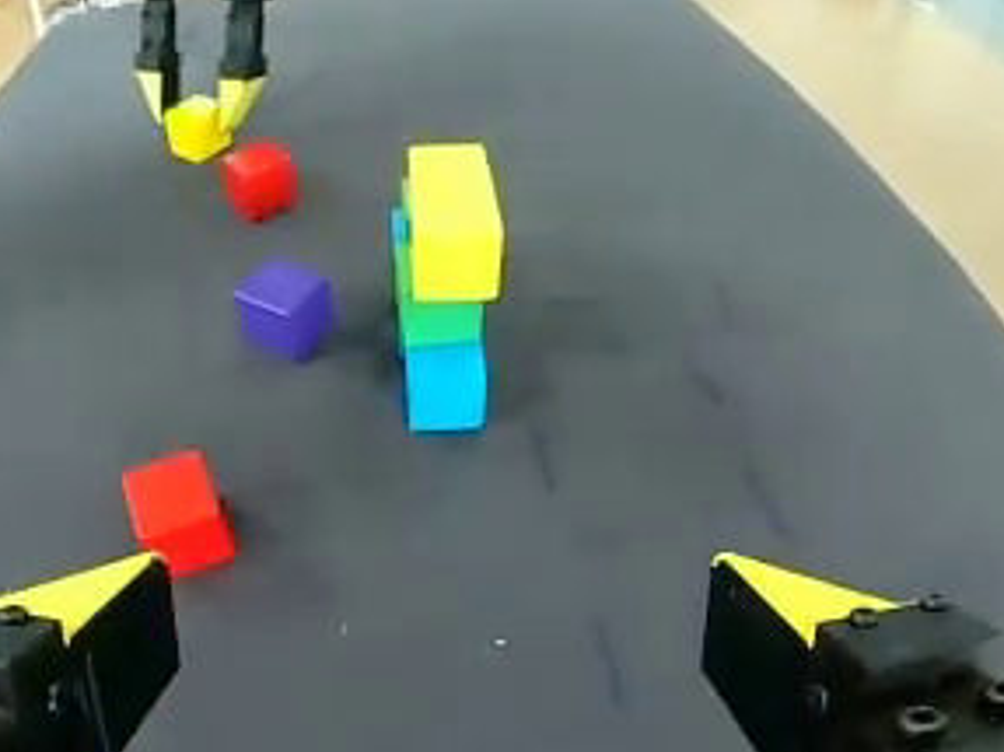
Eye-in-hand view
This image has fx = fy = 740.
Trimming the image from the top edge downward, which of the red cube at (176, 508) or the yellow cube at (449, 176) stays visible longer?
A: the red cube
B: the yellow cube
A
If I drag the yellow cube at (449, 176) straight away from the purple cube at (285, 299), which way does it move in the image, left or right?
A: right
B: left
A
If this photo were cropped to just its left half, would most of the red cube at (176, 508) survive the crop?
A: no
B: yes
B
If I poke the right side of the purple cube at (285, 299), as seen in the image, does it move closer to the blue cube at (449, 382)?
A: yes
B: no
B
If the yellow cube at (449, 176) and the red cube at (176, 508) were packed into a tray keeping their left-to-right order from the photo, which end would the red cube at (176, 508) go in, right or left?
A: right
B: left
B
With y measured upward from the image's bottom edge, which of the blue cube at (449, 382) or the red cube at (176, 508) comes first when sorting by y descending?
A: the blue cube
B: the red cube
A
